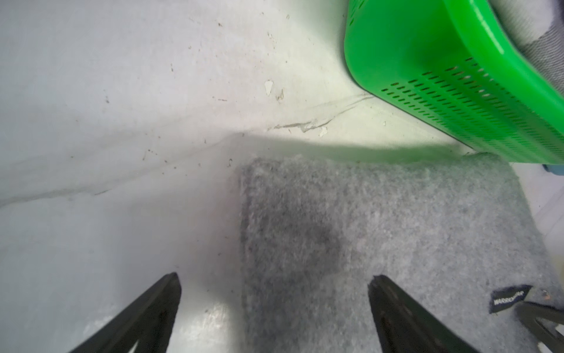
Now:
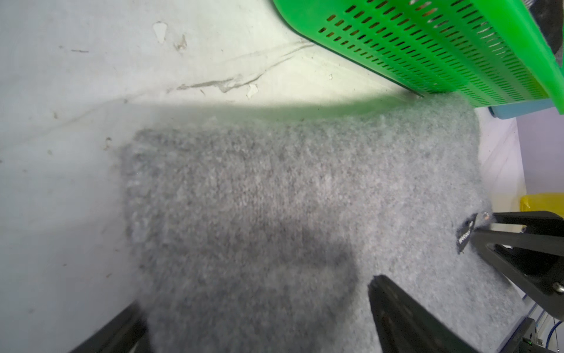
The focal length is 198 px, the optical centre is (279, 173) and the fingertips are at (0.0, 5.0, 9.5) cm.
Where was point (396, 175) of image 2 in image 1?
[433, 222]
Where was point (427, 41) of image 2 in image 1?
[477, 108]
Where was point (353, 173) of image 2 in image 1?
[397, 214]
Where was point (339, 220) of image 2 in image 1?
[381, 249]
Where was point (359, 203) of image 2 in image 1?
[399, 239]
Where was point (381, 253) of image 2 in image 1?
[411, 286]
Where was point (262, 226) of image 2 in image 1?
[324, 240]
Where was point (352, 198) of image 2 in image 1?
[393, 234]
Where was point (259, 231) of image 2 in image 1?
[322, 243]
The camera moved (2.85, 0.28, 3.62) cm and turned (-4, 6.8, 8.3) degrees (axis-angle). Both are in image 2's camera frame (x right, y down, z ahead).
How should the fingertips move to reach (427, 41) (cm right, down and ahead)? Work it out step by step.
In image 1: (477, 108)
Lens distortion: small, but non-square pixels can throw off triangulation
Estimated depth: about 13.2 cm
Right of the camera: about 10.0 cm
Down from the camera: about -8.3 cm
Offset = (right, down, depth) - fingertips = (10.0, -8.3, 13.2) - (0.0, 5.0, 9.5) = (10.0, -13.3, 3.7) cm
Between the fingers? no
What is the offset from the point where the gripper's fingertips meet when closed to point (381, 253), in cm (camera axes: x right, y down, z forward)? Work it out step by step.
In image 1: (411, 286)
Lens distortion: small, but non-square pixels can throw off triangulation
Estimated depth: about 11.3 cm
Right of the camera: about 5.8 cm
Down from the camera: about 4.3 cm
Offset = (right, down, depth) - fingertips = (5.8, 4.3, 11.3) - (0.0, 5.0, 9.5) = (5.8, -0.7, 1.8) cm
Between the fingers? no
